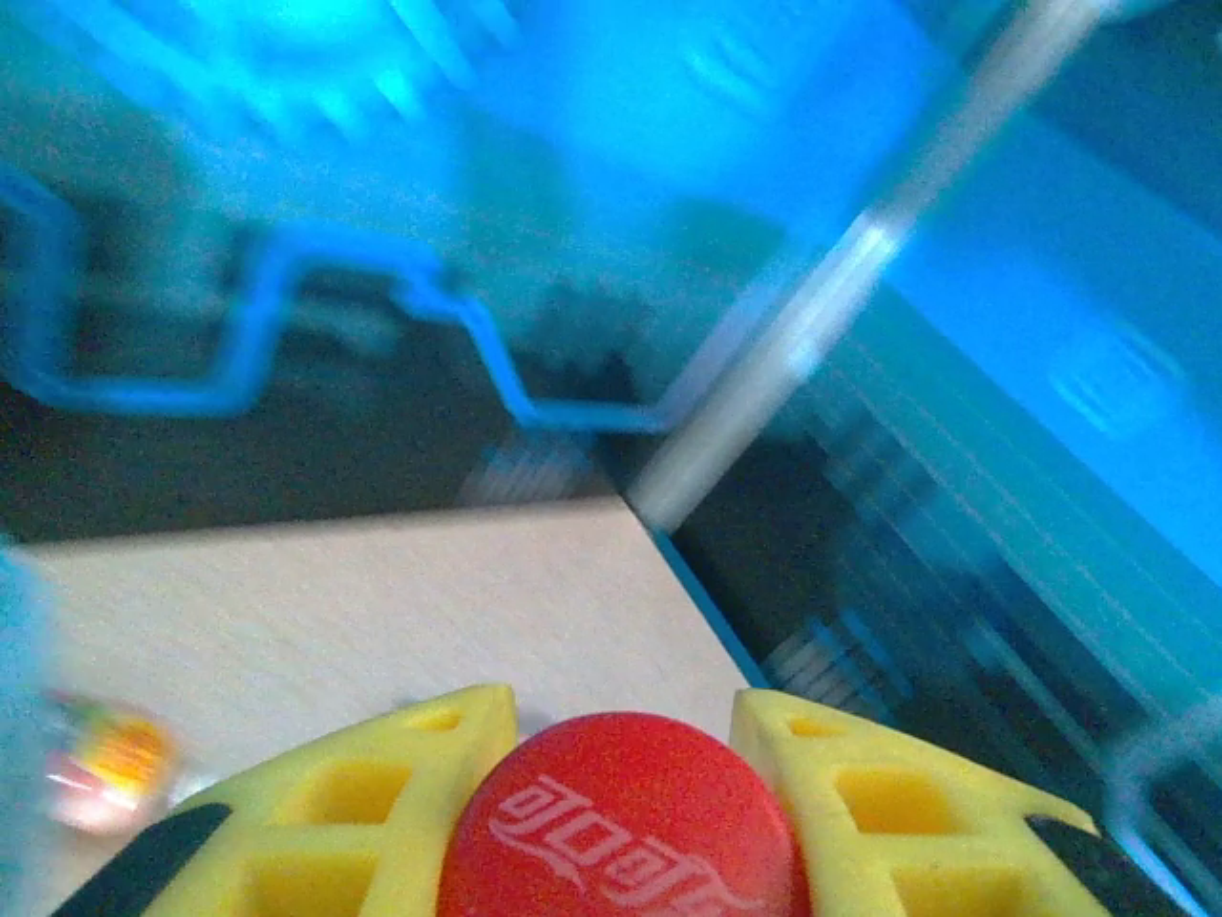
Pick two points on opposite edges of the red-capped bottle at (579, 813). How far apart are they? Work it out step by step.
Actual span ~ 2.8 cm
Edge pixels: (464, 813), (783, 813)
Span in pixels = 783 - 464 = 319 px
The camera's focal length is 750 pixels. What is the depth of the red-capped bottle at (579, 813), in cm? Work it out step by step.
Distance from the camera = focal length * actual span / span in pixels = 750 * 2.8 / 319 = 6.6 cm
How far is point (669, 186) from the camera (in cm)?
59.3
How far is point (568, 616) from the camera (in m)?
0.77
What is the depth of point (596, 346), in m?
0.70
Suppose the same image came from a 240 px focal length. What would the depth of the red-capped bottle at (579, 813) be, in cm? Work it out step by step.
Distance from the camera = focal length * actual span / span in pixels = 240 * 2.8 / 319 = 2.1 cm
